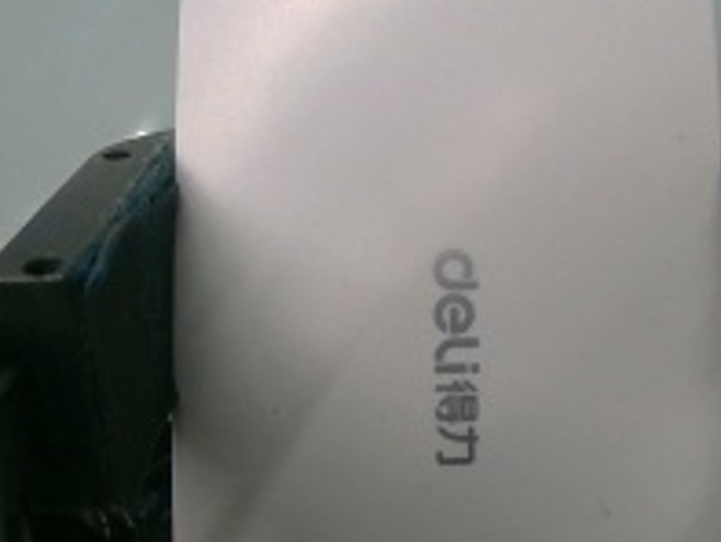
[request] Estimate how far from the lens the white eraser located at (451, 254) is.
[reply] Approximately 9.7 centimeters
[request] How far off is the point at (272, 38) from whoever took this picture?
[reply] Approximately 9.9 centimeters
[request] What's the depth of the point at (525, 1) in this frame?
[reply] Approximately 9.8 centimeters
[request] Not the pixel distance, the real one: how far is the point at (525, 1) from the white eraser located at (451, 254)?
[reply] Approximately 3.3 centimeters
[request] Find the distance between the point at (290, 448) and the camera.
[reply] Approximately 9.8 centimeters
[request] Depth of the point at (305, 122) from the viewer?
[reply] Approximately 9.9 centimeters
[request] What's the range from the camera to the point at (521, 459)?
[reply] Approximately 9.7 centimeters
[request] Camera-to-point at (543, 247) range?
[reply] Approximately 9.7 centimeters
